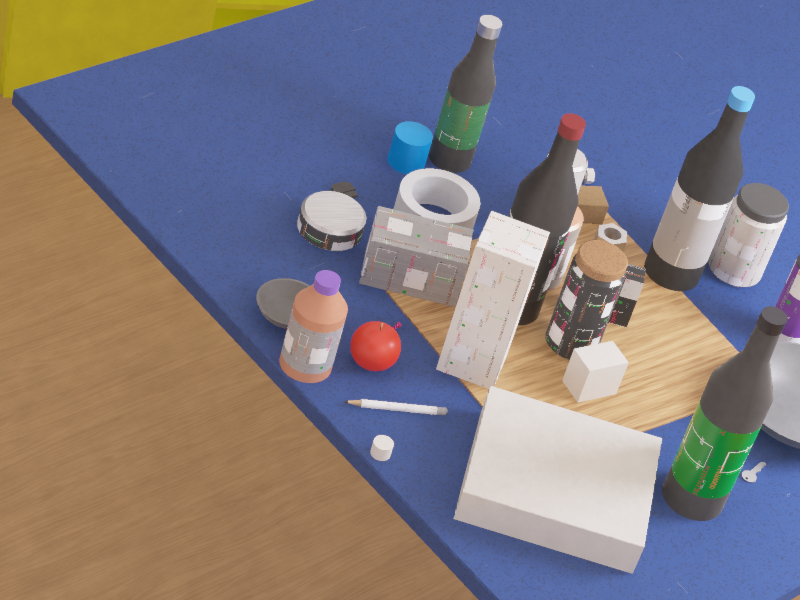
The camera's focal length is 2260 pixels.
### How long would a straight line from the bottle at column 700, row 200 to the box at column 492, row 299 be in centimetres? Round it.
Looks like 36 centimeters.

### Where along the depth axis is the jar at column 587, row 297, counting from the camera in centimetres? Round it.
Approximately 274 centimeters.

### What is the distance between the camera and the spot at column 34, row 385 in centimetres? Round it.
About 389 centimeters.

